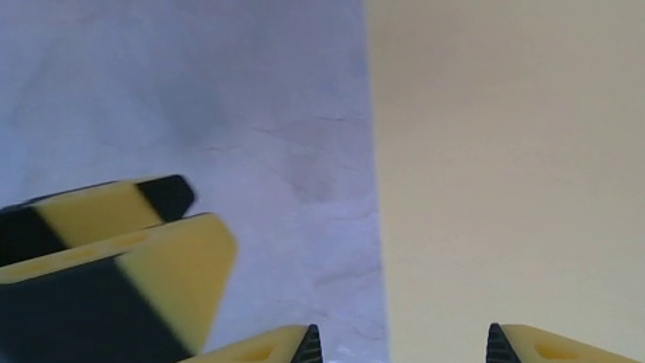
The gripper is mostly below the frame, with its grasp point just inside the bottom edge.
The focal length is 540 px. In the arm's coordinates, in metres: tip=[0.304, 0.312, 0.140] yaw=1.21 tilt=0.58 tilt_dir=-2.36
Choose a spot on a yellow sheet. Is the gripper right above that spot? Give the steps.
Yellow sheet: pixel (610, 136)
Where the gripper would land: (580, 172)
Gap right in the image ≈ 0.010 m
Gap up in the image ≈ 0.014 m
Image right, in the arm's axes = (cos(yaw), sin(yaw)) = (cos(1.21), sin(1.21)) = (0.353, 0.936)
Image up, in the arm's axes = (-sin(yaw), cos(yaw)) = (-0.936, 0.353)
Move = gap right × image right + gap up × image up = 0.010 × (0.353, 0.936) + 0.014 × (-0.936, 0.353) = (-0.010, 0.014) m
Target = tip + move = (0.304, 0.312) + (-0.010, 0.014) = (0.294, 0.326) m
Distance to move = √((-0.010)² + 0.014²) = 0.017 m
Lined up (within 0.02 m)? 0.017 < 0.02, so yes
